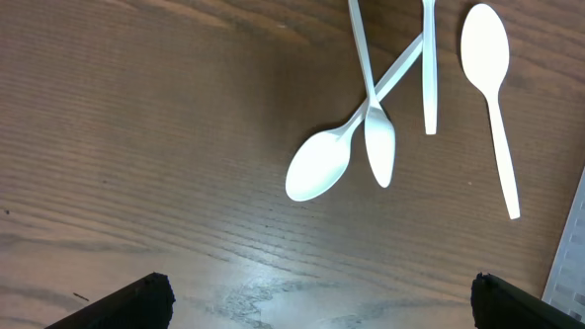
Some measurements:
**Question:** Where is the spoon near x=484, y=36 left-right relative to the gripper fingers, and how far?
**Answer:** right: 5.0 inches

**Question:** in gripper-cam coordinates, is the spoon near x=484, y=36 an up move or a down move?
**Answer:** up

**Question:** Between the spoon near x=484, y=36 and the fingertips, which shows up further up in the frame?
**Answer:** the spoon near x=484, y=36

